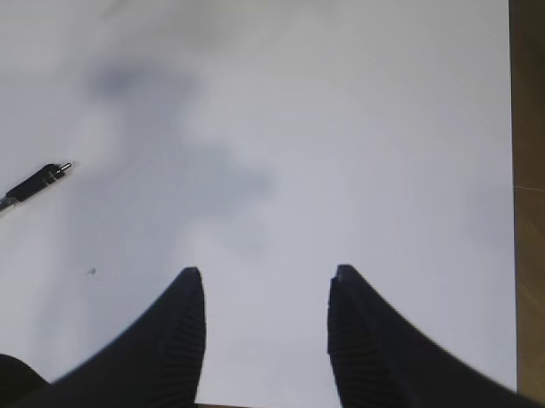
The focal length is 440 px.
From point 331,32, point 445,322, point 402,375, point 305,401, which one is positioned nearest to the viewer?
point 402,375

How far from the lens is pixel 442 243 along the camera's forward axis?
42.5 centimetres

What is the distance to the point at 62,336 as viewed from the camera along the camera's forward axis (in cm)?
37.0

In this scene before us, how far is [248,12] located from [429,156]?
233 mm

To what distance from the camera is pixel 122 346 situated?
0.080 meters

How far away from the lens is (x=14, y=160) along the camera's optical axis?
387 mm

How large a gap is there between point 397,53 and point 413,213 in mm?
168

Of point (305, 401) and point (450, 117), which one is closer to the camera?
point (305, 401)

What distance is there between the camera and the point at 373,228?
41.8 centimetres

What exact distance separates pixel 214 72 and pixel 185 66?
2.9 cm

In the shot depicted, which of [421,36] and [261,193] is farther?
[421,36]

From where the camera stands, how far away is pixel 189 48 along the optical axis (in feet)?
1.393

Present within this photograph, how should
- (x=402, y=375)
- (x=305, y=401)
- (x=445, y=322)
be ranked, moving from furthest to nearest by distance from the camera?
1. (x=445, y=322)
2. (x=305, y=401)
3. (x=402, y=375)

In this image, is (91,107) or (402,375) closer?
(402,375)

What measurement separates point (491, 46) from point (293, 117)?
233mm

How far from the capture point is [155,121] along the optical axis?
40.8cm

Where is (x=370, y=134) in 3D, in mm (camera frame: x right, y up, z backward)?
(97, 69, -434)

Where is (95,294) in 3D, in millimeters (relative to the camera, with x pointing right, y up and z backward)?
(-150, -77, -378)

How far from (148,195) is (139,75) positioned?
0.117 metres

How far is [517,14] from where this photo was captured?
1.280 metres

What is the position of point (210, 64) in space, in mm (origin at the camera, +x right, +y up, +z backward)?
(-60, 137, -425)

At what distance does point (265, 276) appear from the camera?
1.307 feet

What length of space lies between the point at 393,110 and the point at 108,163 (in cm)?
28.1
